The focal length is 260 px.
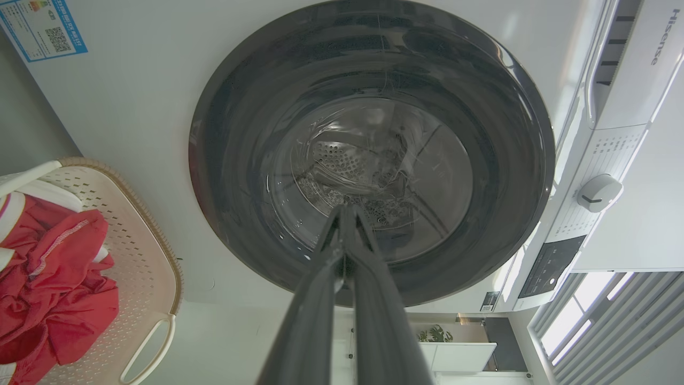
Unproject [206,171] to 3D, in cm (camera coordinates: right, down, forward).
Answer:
(-18.7, -4.6, 35.0)

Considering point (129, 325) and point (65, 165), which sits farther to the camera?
point (129, 325)

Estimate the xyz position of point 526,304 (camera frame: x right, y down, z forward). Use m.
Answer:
(0.352, 0.191, 0.489)

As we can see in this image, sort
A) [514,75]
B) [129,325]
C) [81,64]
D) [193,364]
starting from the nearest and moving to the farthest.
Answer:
[514,75]
[81,64]
[129,325]
[193,364]

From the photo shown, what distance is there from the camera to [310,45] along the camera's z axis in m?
0.262

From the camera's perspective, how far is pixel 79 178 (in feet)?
1.035

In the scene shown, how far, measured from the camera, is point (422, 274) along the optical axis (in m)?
0.447

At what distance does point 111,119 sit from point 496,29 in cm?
49.2

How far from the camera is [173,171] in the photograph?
0.386m

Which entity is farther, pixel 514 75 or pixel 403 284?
pixel 403 284

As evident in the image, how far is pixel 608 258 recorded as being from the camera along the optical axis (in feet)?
1.431

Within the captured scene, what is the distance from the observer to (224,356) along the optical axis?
2.817 feet

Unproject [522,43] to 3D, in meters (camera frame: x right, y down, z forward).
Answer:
(0.176, -0.159, 0.246)

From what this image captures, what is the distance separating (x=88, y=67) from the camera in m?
0.315

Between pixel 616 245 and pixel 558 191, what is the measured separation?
0.203 metres

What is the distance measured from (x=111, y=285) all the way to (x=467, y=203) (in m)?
0.549

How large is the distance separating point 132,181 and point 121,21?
0.234m

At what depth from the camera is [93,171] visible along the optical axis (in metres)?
0.313

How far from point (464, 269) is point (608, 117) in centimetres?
26.8

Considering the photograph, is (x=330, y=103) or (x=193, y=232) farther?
(x=193, y=232)

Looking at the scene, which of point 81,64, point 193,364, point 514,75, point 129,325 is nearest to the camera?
point 514,75

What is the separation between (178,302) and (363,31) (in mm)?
481

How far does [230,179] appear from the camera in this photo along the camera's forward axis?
360mm
